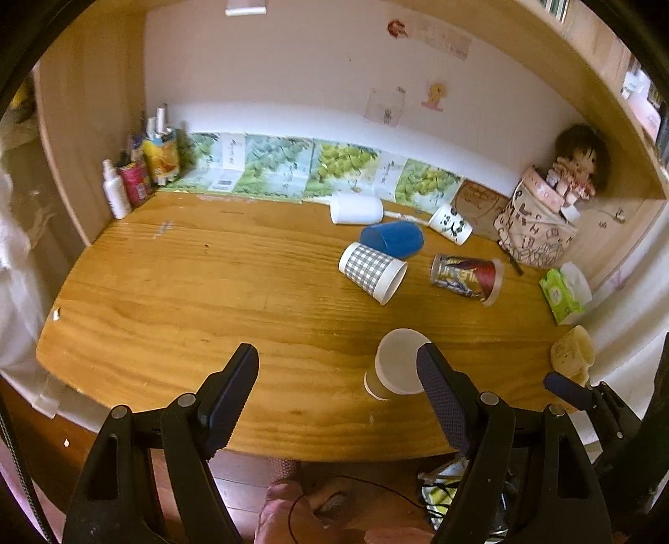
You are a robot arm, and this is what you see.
the surface at column 458, row 191 z-depth = 0.58 m.
the surface at column 492, row 405 ↔ the surface at column 230, row 422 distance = 0.09 m.
the surface at column 492, row 405 depth from viewpoint = 0.07 m.
camera range to the surface at column 454, row 88 = 0.38 m.
the surface at column 493, row 157 depth value = 0.48 m.
sensor-to-surface at column 400, row 235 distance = 0.42 m.
the surface at column 501, row 138 distance from viewpoint = 0.44 m.
measured depth of the surface at column 230, row 422 = 0.08 m.
